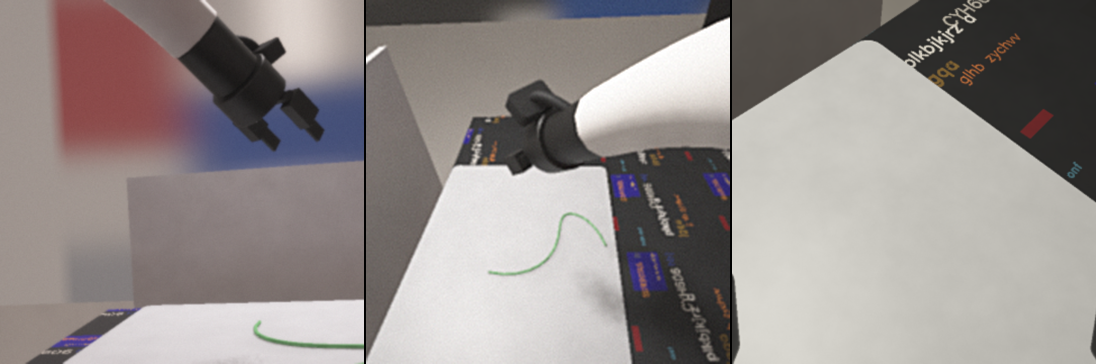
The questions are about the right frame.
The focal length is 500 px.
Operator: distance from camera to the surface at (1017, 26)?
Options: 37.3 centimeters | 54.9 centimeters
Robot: 54.9 centimeters
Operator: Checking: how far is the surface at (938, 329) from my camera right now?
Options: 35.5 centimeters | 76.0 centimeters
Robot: 35.5 centimeters
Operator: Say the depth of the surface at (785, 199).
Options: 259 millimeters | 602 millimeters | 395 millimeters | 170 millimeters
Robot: 395 millimeters
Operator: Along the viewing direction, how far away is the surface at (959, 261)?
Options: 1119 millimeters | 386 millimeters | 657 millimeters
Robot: 386 millimeters
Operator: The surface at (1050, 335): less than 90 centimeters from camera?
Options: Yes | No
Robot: Yes
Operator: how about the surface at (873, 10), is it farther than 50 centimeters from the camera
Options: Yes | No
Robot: Yes
